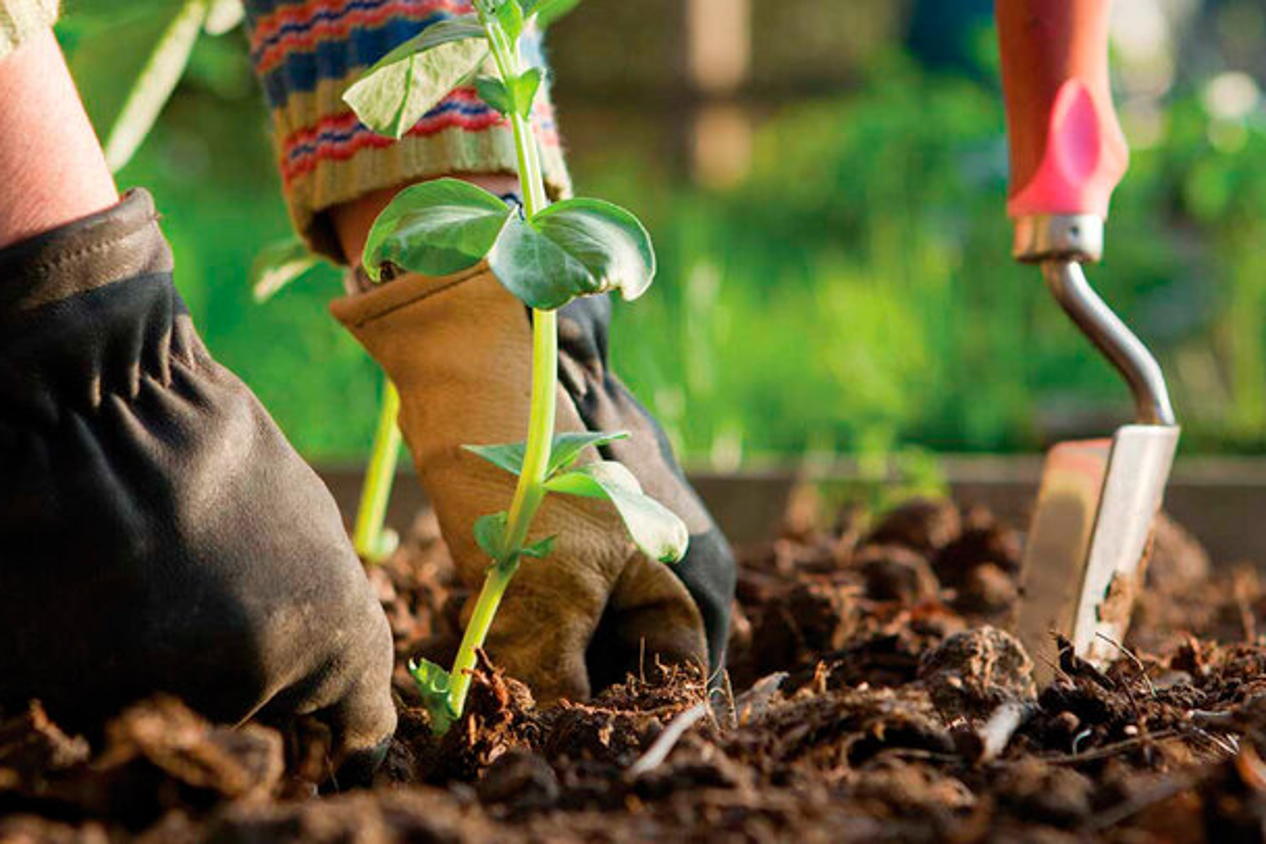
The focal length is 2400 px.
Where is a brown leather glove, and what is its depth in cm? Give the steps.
Location: (591, 549)
Edges: (396, 281), (651, 660)
Apparent size = √((651 − 396)² + (660 − 281)²) = 457 px
Real size ≈ 13.5 cm
Distance from the camera = focal length × real size ÷ apparent size = 2400 × 13.5 ÷ 457 = 70.9 cm
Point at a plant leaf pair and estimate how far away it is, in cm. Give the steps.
Location: (514, 244)
Edges: (375, 223), (653, 260)
Apparent size = √((653 − 375)² + (260 − 223)²) = 280 px
Real size ≈ 6.8 cm
Distance from the camera = focal length × real size ÷ apparent size = 2400 × 6.8 ÷ 280 = 58.3 cm
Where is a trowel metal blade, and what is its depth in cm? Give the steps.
Location: (1090, 543)
Edges: (1042, 682), (1129, 425)
Apparent size = √((1129 − 1042)² + (682 − 425)²) = 271 px
Real size ≈ 8.9 cm
Distance from the camera = focal length × real size ÷ apparent size = 2400 × 8.9 ÷ 271 = 78.8 cm
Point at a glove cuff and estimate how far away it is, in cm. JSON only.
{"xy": [25, 331], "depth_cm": 57.5}
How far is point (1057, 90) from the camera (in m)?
0.742
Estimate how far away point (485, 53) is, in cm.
61.4
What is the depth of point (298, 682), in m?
0.605
